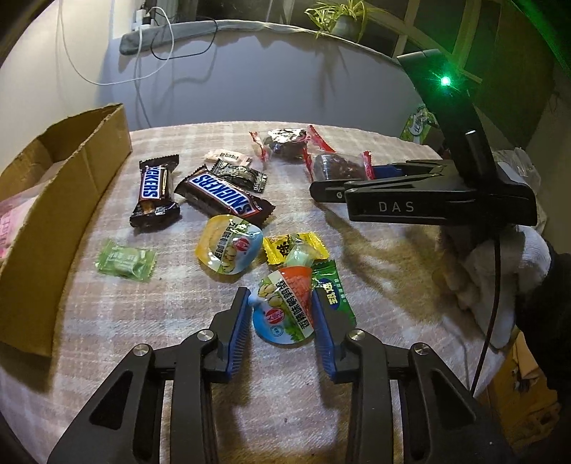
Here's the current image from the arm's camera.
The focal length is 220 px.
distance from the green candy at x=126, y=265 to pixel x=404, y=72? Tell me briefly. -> Best guess: 39.0 inches.
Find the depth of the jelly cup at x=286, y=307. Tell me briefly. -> I'd say 4.3 inches.
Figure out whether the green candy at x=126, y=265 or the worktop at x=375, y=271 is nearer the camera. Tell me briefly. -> The green candy is closer.
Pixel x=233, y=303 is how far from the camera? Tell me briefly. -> The camera is 4.0 inches from pixel x=233, y=303.
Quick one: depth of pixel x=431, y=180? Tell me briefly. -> Somewhere near 4.0 inches.
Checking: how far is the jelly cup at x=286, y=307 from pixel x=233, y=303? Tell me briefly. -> About 1.1 inches apart.
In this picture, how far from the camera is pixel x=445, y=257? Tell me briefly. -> The camera is 5.2 inches from pixel x=445, y=257.
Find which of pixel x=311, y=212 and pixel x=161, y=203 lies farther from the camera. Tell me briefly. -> Pixel x=311, y=212 is more distant.
